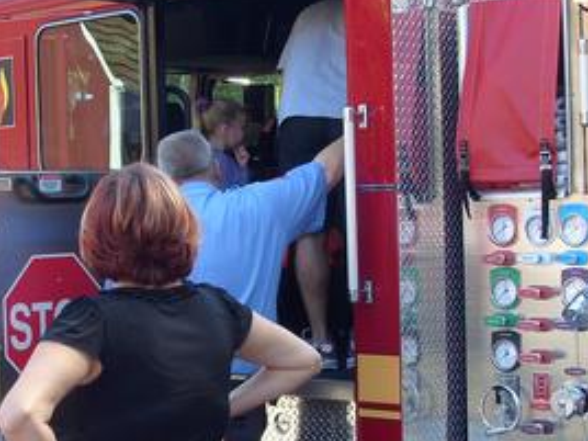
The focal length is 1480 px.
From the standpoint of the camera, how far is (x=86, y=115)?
6.41m

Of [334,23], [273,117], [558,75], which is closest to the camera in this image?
[558,75]

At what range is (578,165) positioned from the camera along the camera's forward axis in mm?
5043

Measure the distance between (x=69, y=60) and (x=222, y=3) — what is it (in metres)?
1.07

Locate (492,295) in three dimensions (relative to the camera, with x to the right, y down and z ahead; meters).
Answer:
(0.69, 0.26, 5.25)

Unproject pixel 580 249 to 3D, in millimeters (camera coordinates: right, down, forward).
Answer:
(958, 99, 5060)

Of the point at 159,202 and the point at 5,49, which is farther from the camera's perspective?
the point at 5,49

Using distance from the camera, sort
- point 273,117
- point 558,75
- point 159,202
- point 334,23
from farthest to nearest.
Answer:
1. point 273,117
2. point 334,23
3. point 558,75
4. point 159,202

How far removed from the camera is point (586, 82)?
5025 mm

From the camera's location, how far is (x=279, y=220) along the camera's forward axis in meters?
5.37

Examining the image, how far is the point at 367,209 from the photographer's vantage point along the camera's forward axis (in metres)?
5.23

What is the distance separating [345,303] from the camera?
605 centimetres

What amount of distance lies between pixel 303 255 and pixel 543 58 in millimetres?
1290

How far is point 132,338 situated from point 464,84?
8.26ft

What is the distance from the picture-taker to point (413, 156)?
5.21 m

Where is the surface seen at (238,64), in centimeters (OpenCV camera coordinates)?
(-29, -80, 764)

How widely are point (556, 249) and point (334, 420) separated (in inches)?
40.4

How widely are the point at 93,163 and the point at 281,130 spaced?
86 centimetres

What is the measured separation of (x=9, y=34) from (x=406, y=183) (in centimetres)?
234

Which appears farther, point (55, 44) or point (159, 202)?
point (55, 44)

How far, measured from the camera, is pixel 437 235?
527 cm

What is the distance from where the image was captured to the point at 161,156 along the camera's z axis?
545cm
